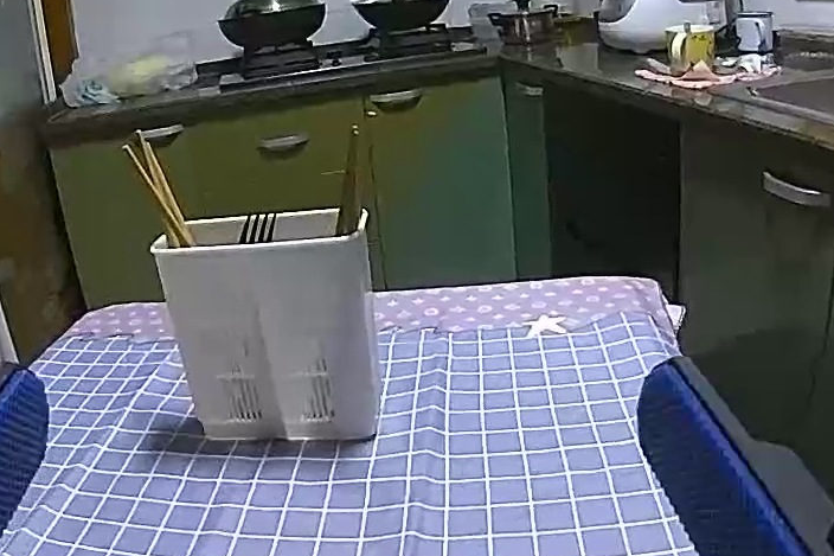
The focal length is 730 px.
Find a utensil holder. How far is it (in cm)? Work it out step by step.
Position in the image: (277, 338)
Edge pixels: (176, 336), (374, 321)
Apparent span = √((374 − 176)² + (336 − 321)²) = 199 px
Actual span ≈ 14.0 cm
Depth = focal length × actual span ÷ apparent span = 730 × 14.0 ÷ 199 = 51.4 cm
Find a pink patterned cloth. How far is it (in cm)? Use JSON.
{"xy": [573, 300], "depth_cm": 66.9}
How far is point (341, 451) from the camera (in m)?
0.49
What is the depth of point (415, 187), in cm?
205.5
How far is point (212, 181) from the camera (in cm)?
198.4
